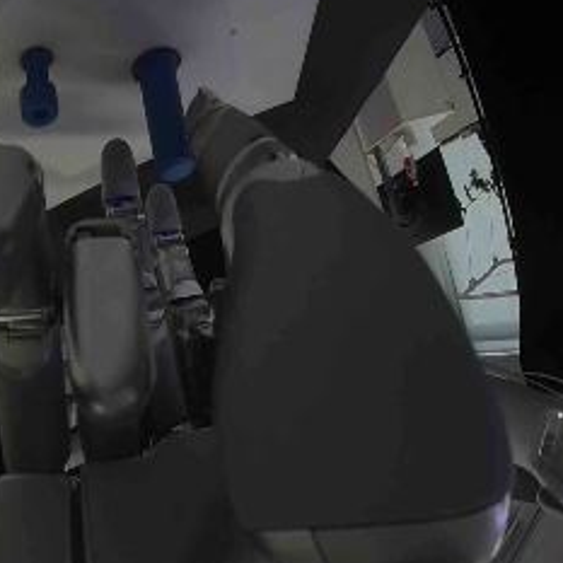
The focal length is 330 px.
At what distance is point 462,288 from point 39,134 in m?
3.63

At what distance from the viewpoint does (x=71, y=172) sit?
0.544 feet

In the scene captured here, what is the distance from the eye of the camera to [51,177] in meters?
0.16

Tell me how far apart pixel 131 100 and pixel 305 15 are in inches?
3.62

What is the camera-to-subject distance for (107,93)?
0.12 meters

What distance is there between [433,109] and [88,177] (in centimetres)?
166.5

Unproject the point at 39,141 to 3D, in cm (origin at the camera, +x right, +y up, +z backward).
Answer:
(-11.6, 5.2, -12.3)

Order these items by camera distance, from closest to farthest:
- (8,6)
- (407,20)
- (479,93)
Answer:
(8,6) < (407,20) < (479,93)

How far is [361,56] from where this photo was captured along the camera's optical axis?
0.691 ft

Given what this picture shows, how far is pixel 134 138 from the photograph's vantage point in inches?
6.63

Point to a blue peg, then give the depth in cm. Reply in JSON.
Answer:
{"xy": [158, 93], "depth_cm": 10.6}

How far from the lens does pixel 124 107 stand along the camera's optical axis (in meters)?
0.14

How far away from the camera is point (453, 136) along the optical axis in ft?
8.09

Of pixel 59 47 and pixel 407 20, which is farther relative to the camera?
pixel 407 20

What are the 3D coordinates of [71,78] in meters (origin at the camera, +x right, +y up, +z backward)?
(-0.081, 0.062, -0.099)

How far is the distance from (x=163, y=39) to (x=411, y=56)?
1704mm

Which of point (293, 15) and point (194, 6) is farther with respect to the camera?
point (293, 15)

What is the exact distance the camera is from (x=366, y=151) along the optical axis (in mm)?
1573
